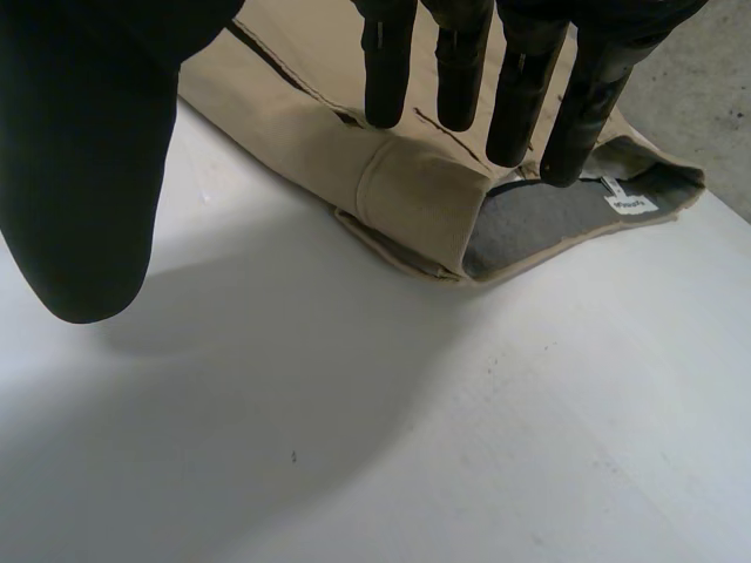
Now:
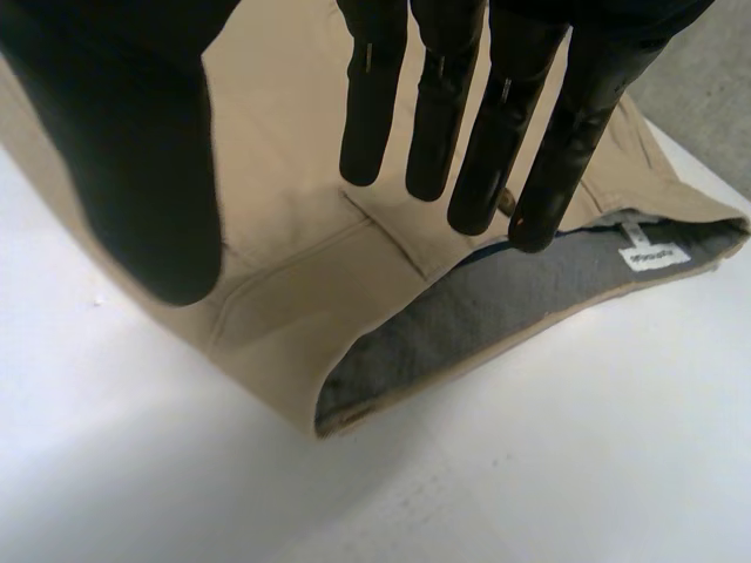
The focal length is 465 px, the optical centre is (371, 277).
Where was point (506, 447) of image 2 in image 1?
[551, 336]
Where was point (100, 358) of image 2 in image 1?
[223, 245]
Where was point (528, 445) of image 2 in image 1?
[566, 336]
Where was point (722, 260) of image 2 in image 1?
[681, 211]
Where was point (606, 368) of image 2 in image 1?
[610, 286]
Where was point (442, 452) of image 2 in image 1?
[506, 336]
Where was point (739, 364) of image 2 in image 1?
[704, 292]
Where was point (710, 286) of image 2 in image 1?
[673, 234]
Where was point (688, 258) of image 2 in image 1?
[656, 208]
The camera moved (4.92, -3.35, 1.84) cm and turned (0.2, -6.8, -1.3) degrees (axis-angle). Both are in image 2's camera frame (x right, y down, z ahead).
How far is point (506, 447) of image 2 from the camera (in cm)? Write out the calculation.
Same point in image 1: (551, 336)
Lens distortion: small
Corrected for the turn = (551, 336) rotated by (-0.2, 6.8, 1.3) degrees = (616, 346)
Parallax in x = 616 − 506 = 110 px
Pixels from centre = 616 − 371 = 245 px
Depth = (focal length × move right − pixels from centre × move ahead) ÷ parallax = (465 × 4.92 − 245 × 1.84) ÷ 110 = (2287.8 − 450.8) ÷ 110 = 1837 ÷ 110 = 16.7 cm
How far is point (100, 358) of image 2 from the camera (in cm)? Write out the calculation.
Same point in image 1: (223, 245)
Lens distortion: small
Corrected for the turn = (223, 245) rotated by (-0.2, 6.8, 1.3) degrees = (283, 245)
Parallax in x = 283 − 100 = 183 px
Pixels from centre = 283 − 371 = -88 px
Depth = (focal length × move right − pixels from centre × move ahead) ÷ parallax = (465 × 4.92 − (-88) × 1.84) ÷ 183 = (2287.8 − (-161.92)) ÷ 183 = 2449.72 ÷ 183 = 13.4 cm
